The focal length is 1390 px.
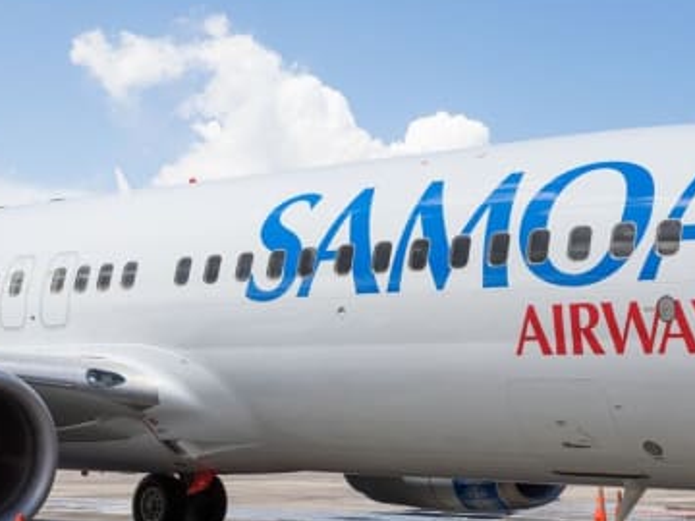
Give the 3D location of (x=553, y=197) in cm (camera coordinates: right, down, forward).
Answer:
(164, -50, 1097)

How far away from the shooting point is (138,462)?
578 inches

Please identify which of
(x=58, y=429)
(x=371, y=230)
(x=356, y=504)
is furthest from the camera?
(x=356, y=504)

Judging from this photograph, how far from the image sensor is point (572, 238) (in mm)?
10603

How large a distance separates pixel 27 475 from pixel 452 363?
4052 millimetres

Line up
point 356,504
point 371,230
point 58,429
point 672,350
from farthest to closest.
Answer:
point 356,504 → point 58,429 → point 371,230 → point 672,350

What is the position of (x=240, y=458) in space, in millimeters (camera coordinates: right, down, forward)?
(-1007, 1926, 13842)

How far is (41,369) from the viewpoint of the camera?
1381 cm

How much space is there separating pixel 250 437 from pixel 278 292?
1.52 metres

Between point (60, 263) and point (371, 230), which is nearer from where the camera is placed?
point (371, 230)

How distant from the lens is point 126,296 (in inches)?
569

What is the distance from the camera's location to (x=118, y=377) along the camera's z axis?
14.0 metres

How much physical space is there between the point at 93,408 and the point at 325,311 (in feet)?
9.54

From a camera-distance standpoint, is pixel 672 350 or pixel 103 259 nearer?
pixel 672 350

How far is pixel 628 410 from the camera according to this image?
10.2m

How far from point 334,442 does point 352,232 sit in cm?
190

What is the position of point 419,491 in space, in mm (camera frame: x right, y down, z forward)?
(797, 2508, 15130)

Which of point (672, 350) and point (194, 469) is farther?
point (194, 469)

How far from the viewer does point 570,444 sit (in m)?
10.8

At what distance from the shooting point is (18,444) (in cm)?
1314

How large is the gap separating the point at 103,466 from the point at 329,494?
13.4 meters

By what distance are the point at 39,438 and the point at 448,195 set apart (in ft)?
13.8

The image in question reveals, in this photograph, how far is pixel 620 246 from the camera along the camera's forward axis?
33.6ft
